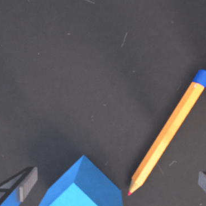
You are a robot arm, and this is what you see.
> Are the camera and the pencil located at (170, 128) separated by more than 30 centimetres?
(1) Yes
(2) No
2
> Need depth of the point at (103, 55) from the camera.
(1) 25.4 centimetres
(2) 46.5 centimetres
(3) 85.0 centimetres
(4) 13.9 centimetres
4
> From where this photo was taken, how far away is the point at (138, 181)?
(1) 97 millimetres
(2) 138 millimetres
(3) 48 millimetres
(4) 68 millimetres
2
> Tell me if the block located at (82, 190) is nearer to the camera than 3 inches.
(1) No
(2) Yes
1
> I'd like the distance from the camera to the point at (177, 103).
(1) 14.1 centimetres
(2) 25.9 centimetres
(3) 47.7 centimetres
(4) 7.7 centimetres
1
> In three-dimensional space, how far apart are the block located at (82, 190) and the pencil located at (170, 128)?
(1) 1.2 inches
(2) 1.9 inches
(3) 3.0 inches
3
